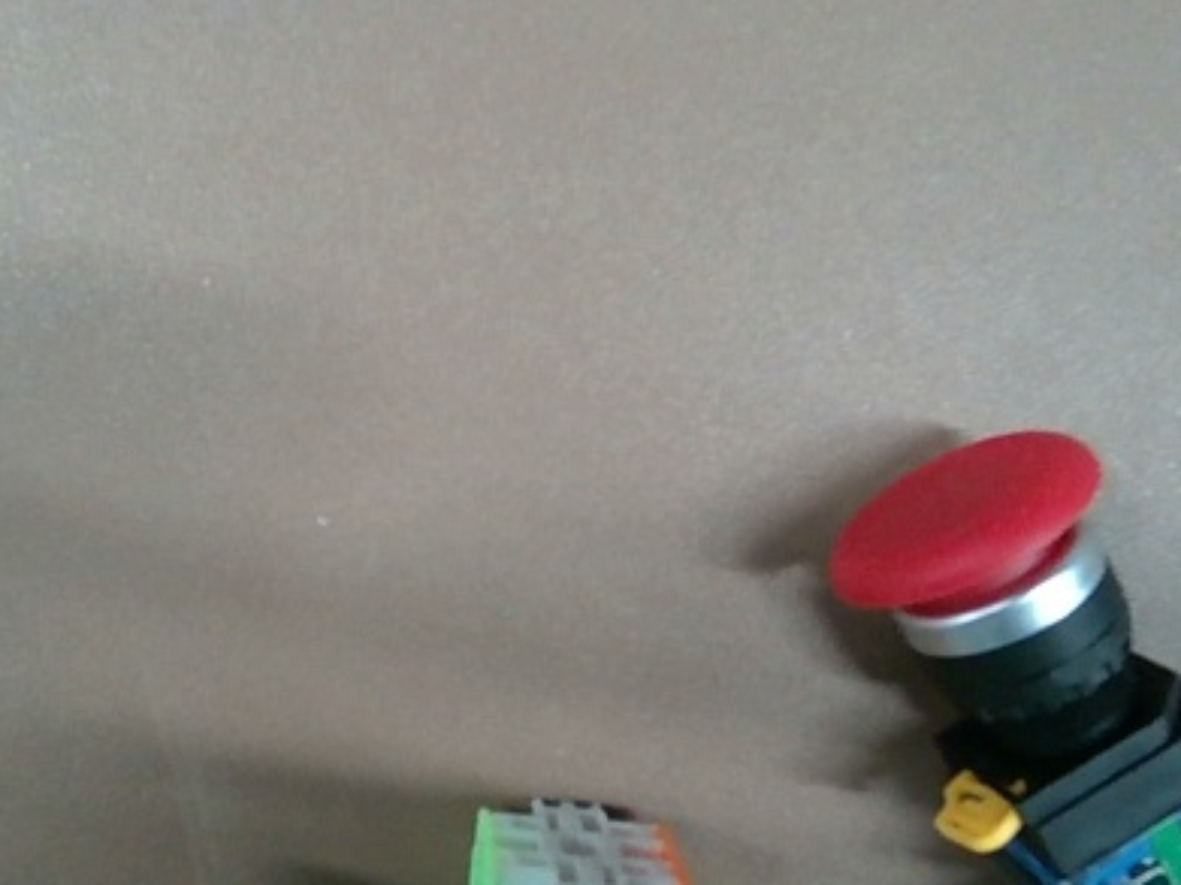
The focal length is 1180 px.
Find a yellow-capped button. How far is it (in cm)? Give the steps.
Position in the image: (977, 817)
Edges: (943, 794), (1011, 840)
Size in the image = √((1011 - 943)² + (840 - 794)²) = 82 px
Physical size ≈ 1.2 cm
Distance = focal length × physical size / size in the image = 1180 × 1.2 / 82 = 17.3 cm
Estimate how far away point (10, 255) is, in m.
0.17
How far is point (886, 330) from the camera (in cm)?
17.8
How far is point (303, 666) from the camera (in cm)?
18.5
